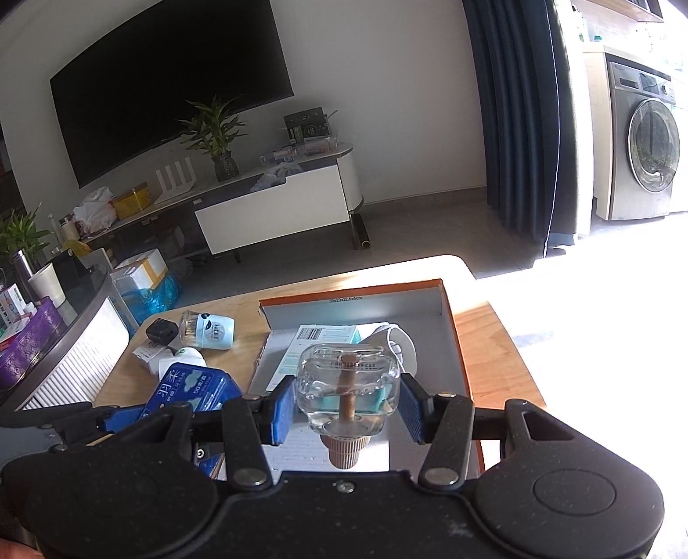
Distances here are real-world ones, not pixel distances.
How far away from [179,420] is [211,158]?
1.499 metres

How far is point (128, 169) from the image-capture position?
4.840 feet

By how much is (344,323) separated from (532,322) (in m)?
0.724

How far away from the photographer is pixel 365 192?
1.659 metres

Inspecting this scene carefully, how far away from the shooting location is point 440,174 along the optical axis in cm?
159.4

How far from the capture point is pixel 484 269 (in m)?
1.127

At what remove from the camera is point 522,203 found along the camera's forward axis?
1.179m

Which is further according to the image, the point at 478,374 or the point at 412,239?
the point at 412,239

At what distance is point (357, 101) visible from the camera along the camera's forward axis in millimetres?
1402

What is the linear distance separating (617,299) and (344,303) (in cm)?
102.4

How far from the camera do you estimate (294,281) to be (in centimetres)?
134.0

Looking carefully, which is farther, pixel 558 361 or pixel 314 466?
pixel 558 361

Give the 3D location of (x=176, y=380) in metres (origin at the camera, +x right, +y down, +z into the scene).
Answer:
(-0.108, 0.064, 0.184)

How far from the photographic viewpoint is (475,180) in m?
1.593

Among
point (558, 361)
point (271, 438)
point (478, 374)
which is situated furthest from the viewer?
point (558, 361)

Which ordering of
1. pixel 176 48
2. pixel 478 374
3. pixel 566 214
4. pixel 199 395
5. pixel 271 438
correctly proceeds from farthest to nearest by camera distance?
pixel 176 48
pixel 566 214
pixel 478 374
pixel 199 395
pixel 271 438

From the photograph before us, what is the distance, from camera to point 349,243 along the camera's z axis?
1.512 m

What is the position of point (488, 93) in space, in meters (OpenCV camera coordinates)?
(0.638, -0.842, 1.190)

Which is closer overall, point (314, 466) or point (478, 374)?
point (314, 466)

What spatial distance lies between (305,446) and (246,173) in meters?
1.321

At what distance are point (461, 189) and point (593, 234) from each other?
2.401 ft

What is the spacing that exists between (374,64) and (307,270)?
1.023 meters

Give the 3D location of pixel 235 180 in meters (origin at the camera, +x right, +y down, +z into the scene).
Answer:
(-0.455, -0.420, 1.285)
